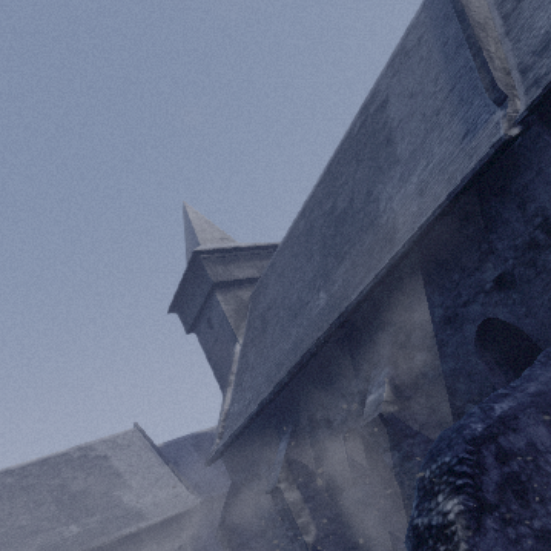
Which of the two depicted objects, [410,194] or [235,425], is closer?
[410,194]

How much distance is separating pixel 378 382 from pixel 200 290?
1276 cm

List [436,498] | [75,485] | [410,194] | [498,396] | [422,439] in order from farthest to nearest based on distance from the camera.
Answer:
[75,485]
[410,194]
[422,439]
[498,396]
[436,498]

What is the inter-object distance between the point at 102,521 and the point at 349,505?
585 inches

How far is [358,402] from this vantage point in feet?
35.6

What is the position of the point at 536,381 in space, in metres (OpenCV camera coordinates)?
(3.14, 1.33, 6.18)

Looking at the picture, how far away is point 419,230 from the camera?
8681mm

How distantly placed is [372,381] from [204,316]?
41.4 ft

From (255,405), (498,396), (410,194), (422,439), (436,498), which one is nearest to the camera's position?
(436,498)

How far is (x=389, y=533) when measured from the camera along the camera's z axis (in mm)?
10484

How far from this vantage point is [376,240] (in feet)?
34.6

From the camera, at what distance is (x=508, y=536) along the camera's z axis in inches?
182

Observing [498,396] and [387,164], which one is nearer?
[498,396]

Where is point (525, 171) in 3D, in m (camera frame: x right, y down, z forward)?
(3.56, -1.43, 7.70)

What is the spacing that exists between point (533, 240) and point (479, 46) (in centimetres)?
367

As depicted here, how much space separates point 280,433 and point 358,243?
226 inches

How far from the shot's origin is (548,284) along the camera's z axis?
7548mm

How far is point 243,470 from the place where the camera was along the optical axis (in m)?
15.3

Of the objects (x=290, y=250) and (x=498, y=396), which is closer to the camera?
(x=498, y=396)

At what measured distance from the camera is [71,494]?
73.5ft

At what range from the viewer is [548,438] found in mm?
5571

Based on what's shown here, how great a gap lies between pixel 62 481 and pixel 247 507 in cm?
1321

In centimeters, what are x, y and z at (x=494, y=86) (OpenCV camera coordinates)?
(326, -277, 819)
